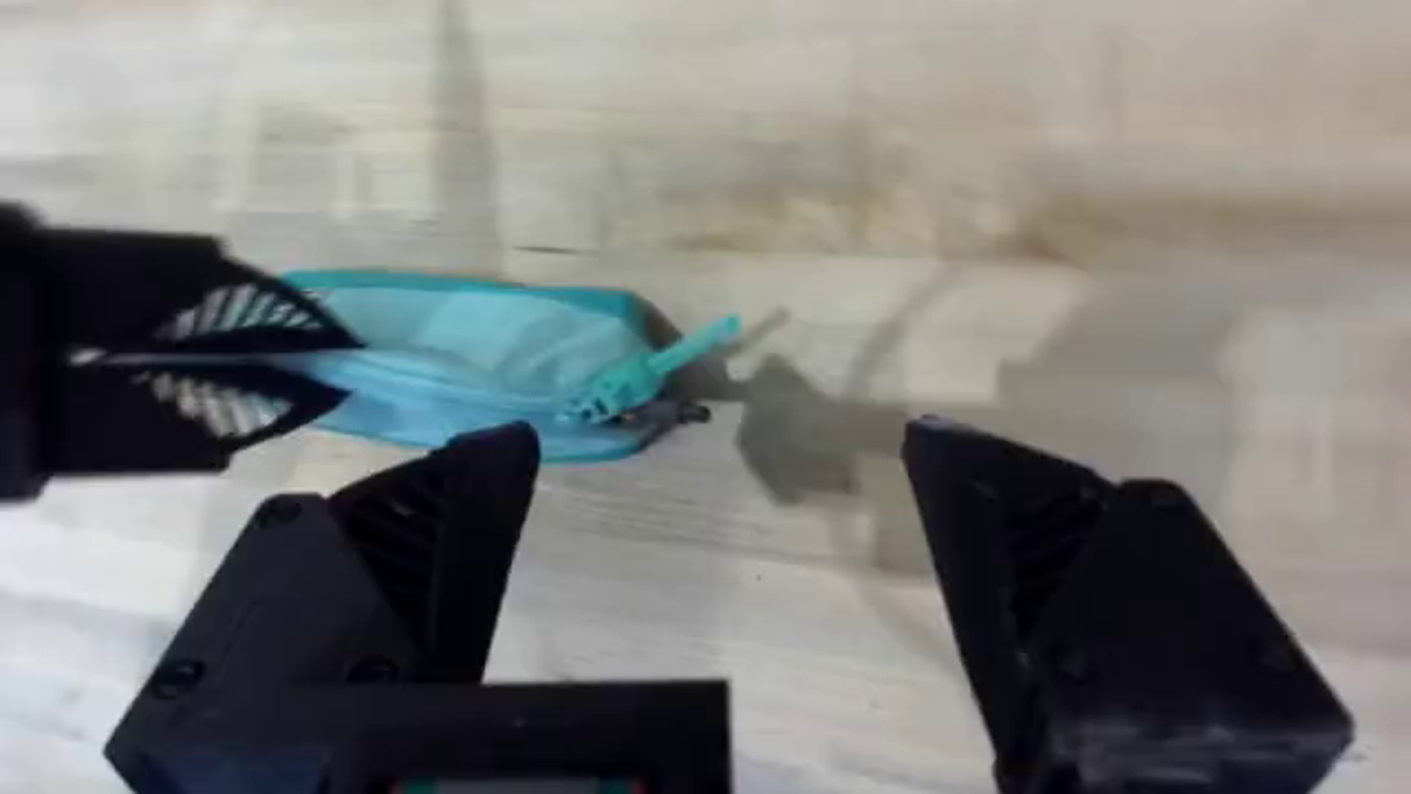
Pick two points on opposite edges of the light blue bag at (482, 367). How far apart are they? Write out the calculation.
Physical size ~ 14.6 cm
Endpoints: (288, 352), (661, 382)
Size in pixels = sqrt((661 - 288)**2 + (382 - 352)**2) = 374 px
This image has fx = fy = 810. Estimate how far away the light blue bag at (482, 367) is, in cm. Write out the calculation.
Depth = focal length * physical size / size in pixels = 810 * 14.6 / 374 = 31.6 cm
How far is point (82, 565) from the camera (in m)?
0.499
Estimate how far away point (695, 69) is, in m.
0.358
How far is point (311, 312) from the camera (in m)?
0.316
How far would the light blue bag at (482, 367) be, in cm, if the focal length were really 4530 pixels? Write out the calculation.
Depth = focal length * physical size / size in pixels = 4530 * 14.6 / 374 = 176.8 cm
